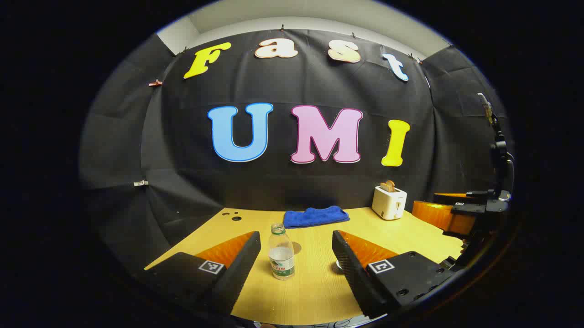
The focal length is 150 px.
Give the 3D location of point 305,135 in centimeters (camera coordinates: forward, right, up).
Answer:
(64.9, 5.6, 15.8)

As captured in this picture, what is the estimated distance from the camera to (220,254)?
8.9 centimetres

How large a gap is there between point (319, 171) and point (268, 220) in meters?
0.37

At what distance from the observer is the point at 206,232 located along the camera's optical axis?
503mm

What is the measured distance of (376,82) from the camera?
1.961ft

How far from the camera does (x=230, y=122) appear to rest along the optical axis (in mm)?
619

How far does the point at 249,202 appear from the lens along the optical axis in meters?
0.72

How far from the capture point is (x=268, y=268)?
13.34 inches

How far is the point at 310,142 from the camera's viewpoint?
659 millimetres

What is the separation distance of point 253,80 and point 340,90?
0.44 metres

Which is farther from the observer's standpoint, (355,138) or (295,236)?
(355,138)

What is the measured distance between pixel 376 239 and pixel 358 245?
0.50 metres

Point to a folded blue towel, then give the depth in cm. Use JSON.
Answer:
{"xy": [315, 216], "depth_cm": 67.4}

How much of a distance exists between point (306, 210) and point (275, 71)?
2.735 feet

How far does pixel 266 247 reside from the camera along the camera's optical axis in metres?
0.45

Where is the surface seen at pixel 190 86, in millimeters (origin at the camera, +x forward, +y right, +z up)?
(587, -618, 543)

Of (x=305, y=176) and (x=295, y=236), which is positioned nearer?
(x=295, y=236)

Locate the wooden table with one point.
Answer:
(314, 291)

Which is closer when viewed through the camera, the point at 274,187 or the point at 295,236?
the point at 295,236

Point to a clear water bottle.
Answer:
(282, 252)

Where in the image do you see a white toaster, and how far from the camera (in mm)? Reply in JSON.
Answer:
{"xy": [389, 202], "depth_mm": 578}
